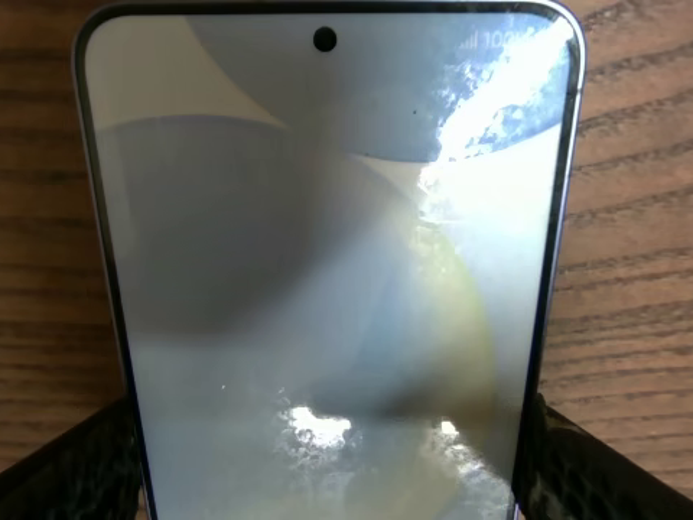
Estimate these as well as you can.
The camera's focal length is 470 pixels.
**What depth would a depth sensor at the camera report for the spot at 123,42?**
0.063 m

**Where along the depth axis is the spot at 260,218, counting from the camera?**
0.071 m

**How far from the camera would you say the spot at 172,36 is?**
0.063 m

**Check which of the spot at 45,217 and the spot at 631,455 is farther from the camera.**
the spot at 631,455

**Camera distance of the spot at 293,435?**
0.085 m

